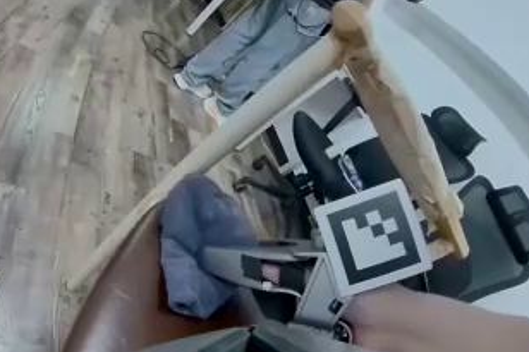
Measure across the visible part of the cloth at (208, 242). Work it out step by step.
Real size ~ 14.7 cm
Edge pixels: (208, 177), (208, 318)
Apparent size = 318 - 177 = 141 px
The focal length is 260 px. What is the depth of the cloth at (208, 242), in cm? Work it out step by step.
Distance from the camera = focal length * real size / apparent size = 260 * 14.7 / 141 = 27.1 cm
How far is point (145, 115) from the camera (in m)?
1.00
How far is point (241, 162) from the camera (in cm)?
146.6
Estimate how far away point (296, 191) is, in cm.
138.4
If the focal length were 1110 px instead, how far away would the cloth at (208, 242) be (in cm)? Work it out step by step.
Distance from the camera = focal length * real size / apparent size = 1110 * 14.7 / 141 = 115.7 cm
